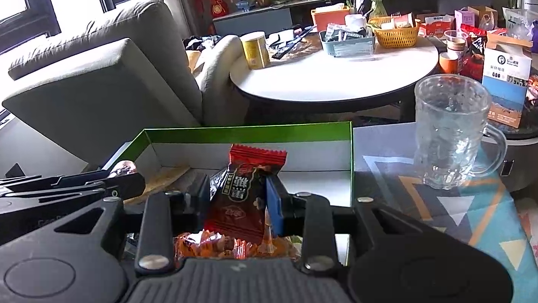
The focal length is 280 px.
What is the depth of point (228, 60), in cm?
101.2
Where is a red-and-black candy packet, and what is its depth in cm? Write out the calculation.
Pixel: (248, 195)
Edge pixels: (229, 235), (255, 147)
Size in pixels = √((255 − 229)² + (235 − 147)²) = 92 px
Actual size ≈ 4.6 cm
Depth = focal length × actual size ÷ size in pixels = 280 × 4.6 ÷ 92 = 14.0 cm
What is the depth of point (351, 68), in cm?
78.4
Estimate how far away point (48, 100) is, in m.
0.64
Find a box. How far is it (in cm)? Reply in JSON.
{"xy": [250, 135], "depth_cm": 32.7}
